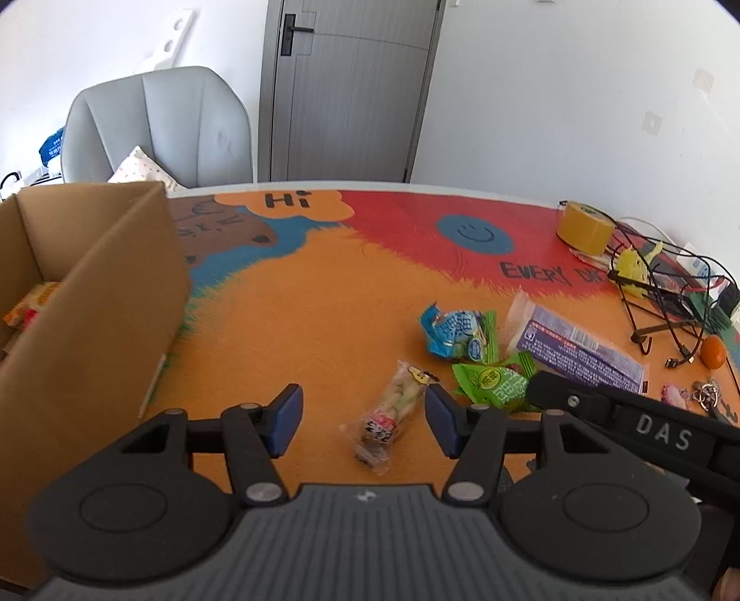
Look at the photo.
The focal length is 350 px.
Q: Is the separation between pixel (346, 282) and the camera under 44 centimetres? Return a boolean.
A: true
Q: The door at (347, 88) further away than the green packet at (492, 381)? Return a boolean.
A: true
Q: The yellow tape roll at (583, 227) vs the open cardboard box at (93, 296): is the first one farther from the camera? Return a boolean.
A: true
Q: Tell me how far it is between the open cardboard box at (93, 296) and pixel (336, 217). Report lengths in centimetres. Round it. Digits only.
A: 27
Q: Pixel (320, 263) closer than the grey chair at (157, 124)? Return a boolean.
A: true
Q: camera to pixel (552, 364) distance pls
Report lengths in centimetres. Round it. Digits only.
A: 20
